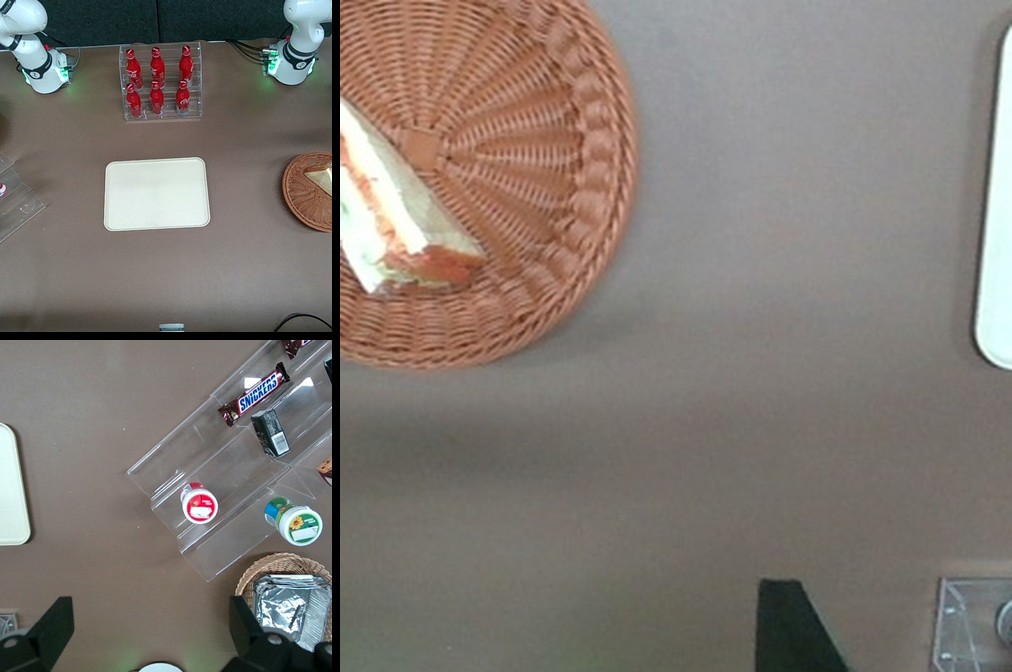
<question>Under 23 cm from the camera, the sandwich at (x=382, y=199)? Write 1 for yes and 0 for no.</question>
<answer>0</answer>
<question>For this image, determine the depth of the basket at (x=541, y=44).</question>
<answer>59.1 cm</answer>
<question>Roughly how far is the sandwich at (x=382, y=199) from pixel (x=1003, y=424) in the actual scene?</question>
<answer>49.8 cm</answer>
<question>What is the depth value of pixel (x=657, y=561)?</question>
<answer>72.6 cm</answer>
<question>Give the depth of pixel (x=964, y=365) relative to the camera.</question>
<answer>71.2 cm</answer>
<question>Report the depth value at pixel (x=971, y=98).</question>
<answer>65.6 cm</answer>
